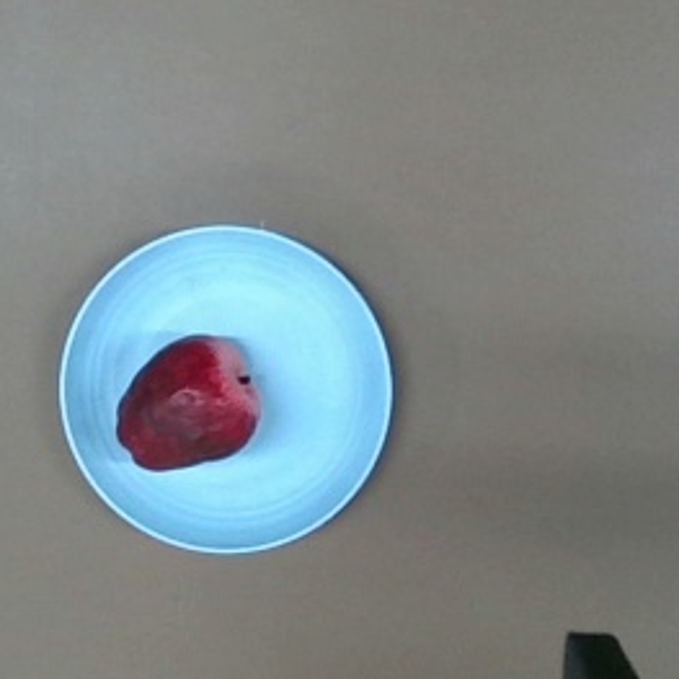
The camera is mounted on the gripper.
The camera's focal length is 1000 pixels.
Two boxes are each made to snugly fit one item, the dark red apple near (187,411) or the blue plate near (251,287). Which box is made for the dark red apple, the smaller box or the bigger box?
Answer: The smaller box.
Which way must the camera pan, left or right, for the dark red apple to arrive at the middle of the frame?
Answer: Left.
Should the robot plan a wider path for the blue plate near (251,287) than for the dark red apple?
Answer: Yes.
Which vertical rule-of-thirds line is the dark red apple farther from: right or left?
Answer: Right.
